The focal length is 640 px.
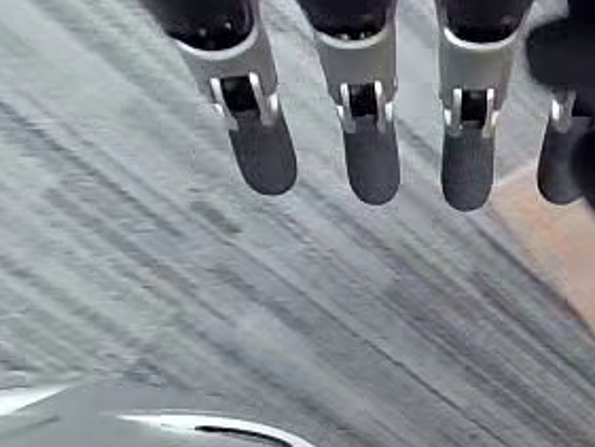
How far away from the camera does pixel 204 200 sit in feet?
2.162

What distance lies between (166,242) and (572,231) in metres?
0.392

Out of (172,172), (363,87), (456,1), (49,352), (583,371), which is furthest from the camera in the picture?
(583,371)

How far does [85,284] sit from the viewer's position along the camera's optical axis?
0.608 m

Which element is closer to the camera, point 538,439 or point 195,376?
point 195,376

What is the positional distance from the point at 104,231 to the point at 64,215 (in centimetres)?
3.3

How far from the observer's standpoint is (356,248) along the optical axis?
2.261 feet

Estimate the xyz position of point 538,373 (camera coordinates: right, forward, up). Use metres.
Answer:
(0.282, 0.709, -0.175)

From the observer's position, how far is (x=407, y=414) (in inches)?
25.69

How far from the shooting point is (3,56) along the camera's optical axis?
0.646m

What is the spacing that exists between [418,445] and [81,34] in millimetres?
505

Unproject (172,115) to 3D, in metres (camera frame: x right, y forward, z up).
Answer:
(-0.112, 0.674, 0.100)

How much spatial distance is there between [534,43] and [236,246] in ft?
2.000

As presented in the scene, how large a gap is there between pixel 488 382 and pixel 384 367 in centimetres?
12.9

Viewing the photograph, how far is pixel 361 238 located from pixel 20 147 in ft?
1.015

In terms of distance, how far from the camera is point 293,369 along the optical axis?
0.634 metres

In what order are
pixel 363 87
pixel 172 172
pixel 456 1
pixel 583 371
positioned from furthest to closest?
pixel 583 371 > pixel 172 172 > pixel 363 87 > pixel 456 1

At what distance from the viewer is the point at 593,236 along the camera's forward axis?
593 millimetres

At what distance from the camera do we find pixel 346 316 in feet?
2.182

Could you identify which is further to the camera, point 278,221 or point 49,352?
point 278,221

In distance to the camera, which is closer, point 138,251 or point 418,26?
point 138,251

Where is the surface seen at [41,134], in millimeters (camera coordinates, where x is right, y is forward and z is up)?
(-211, 635, 72)

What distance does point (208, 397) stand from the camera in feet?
1.993
